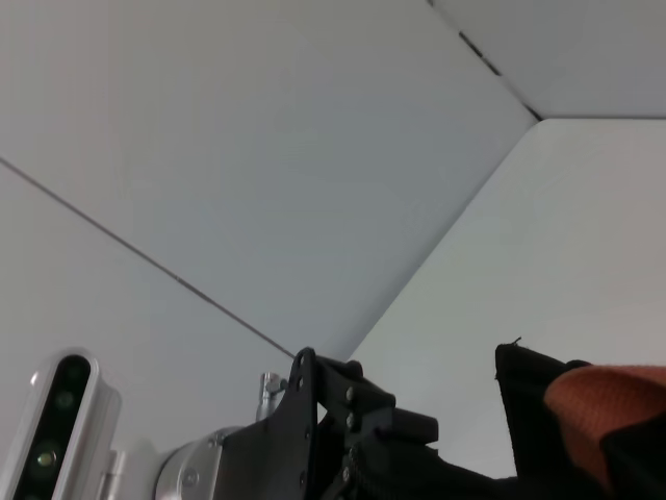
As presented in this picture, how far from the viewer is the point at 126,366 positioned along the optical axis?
0.652 meters

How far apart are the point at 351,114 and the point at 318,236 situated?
0.138 meters

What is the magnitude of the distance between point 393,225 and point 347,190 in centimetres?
7.2

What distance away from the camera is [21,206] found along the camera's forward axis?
0.588 metres

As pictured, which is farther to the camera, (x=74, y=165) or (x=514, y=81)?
(x=514, y=81)

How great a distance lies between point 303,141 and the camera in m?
0.670

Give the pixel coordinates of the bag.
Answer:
(531, 391)

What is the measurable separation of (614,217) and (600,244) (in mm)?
28

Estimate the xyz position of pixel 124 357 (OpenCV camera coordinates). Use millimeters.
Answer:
(-221, 109, 650)

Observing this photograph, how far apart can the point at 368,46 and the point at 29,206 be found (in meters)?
0.373

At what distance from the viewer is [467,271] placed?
2.135 ft

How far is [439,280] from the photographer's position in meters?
0.681

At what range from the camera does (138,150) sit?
614 mm

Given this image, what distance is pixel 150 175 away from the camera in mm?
622

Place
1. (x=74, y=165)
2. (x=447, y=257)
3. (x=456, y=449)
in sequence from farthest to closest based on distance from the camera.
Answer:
(x=447, y=257) → (x=74, y=165) → (x=456, y=449)

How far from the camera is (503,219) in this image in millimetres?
660

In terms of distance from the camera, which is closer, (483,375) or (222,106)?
(483,375)

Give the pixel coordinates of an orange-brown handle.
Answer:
(614, 400)

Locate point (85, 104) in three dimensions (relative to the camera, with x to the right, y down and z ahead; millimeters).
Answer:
(-236, -136, 590)
